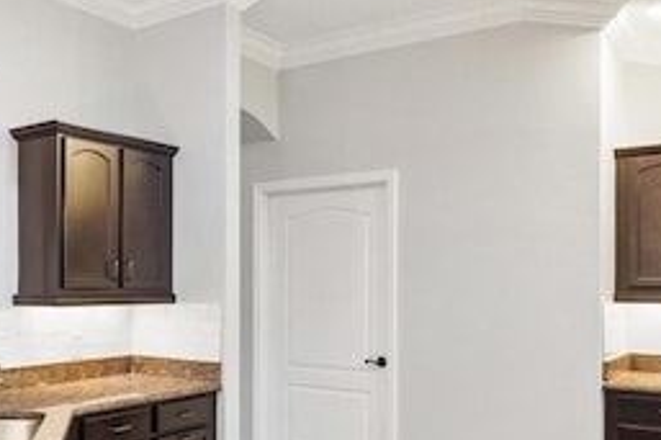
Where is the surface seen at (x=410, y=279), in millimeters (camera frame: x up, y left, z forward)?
(-363, -445, 4793)

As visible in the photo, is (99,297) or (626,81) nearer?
(99,297)

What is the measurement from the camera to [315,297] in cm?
520

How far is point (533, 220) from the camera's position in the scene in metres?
4.51

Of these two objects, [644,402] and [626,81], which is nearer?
[644,402]

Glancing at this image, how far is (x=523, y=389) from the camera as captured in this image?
444 centimetres

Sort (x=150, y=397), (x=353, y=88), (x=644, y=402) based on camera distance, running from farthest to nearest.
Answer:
(x=353, y=88)
(x=644, y=402)
(x=150, y=397)

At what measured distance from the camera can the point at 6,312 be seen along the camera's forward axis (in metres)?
3.54

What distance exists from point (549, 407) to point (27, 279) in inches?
110

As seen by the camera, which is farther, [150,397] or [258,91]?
[258,91]

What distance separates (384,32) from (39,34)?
2.06m

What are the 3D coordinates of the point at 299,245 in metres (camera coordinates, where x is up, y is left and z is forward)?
(-0.18, 0.23, 5.28)

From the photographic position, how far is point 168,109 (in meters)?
4.27

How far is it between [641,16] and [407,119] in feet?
4.29

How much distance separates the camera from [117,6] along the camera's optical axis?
13.8ft

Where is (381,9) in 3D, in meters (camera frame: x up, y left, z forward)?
(1.16, -0.25, 4.65)

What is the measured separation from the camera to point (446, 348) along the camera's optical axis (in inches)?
183

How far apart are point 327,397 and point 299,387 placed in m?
0.22

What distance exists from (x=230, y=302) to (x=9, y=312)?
1.12 meters

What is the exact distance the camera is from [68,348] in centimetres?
388

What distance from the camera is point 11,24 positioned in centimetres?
366

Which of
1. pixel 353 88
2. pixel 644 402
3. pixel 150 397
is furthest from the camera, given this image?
pixel 353 88

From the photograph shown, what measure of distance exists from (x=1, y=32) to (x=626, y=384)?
11.8ft
